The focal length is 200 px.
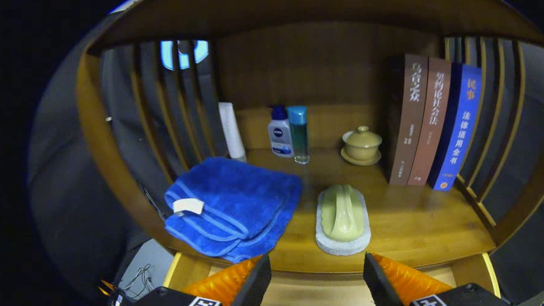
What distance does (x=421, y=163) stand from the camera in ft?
0.89

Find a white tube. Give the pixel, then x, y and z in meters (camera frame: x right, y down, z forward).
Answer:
(233, 131), at (-0.085, -0.054, 0.430)

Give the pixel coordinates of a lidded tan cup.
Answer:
(361, 146)

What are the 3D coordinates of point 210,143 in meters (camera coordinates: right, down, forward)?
(-0.139, -0.026, 0.437)

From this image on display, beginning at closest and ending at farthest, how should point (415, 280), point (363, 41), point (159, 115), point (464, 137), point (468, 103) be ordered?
point (415, 280)
point (468, 103)
point (464, 137)
point (159, 115)
point (363, 41)

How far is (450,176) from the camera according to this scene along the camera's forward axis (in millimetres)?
242

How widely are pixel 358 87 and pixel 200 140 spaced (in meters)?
0.36

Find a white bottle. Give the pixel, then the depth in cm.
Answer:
(280, 132), 43.1 cm

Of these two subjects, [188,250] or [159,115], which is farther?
[159,115]

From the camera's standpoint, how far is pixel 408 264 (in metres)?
0.16

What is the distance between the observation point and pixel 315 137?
0.47 meters

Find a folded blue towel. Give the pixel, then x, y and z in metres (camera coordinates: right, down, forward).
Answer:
(232, 209), at (-0.054, 0.081, 0.246)

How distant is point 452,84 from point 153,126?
45.7 cm

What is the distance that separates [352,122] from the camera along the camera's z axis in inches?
16.87

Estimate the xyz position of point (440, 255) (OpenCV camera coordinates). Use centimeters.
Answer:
(20.9, 14.9, 15.3)

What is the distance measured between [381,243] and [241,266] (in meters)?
0.19

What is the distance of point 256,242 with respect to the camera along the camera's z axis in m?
0.23

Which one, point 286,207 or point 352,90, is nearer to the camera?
point 286,207

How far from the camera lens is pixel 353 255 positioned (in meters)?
0.20

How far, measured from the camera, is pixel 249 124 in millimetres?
497

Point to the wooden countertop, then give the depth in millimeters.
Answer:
[411,225], 217 millimeters

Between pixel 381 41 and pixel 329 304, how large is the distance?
572mm
